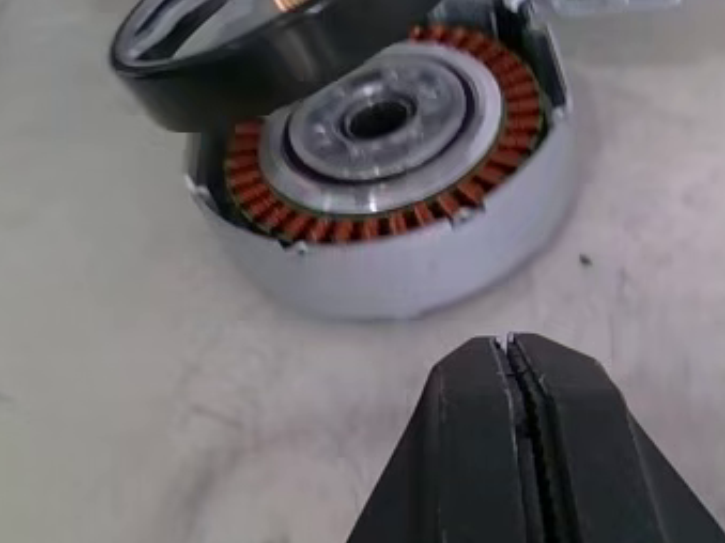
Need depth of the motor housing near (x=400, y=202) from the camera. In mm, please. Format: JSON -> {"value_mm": 174}
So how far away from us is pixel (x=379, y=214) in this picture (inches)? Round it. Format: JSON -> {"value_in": 7}
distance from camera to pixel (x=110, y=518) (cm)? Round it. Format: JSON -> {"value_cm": 17}
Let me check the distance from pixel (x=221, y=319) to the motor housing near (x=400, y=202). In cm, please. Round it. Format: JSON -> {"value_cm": 5}
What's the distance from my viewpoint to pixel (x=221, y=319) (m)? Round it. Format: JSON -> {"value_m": 0.20}
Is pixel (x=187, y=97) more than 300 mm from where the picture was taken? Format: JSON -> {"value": false}
